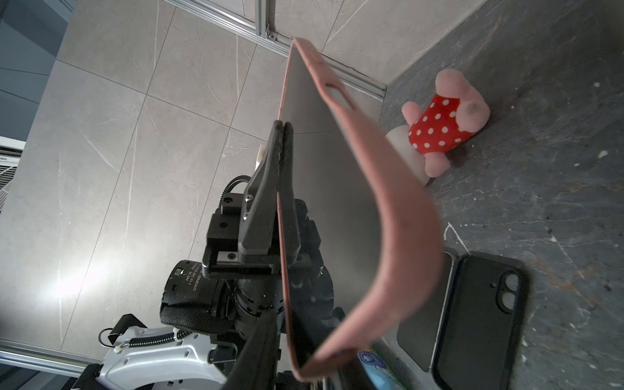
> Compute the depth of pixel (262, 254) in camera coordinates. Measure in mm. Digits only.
145
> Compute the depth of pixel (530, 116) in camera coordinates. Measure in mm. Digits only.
256
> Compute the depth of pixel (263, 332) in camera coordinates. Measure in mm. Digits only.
78
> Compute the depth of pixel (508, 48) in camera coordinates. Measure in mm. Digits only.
309
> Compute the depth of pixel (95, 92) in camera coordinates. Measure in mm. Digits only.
617
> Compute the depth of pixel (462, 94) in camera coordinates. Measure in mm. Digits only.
299
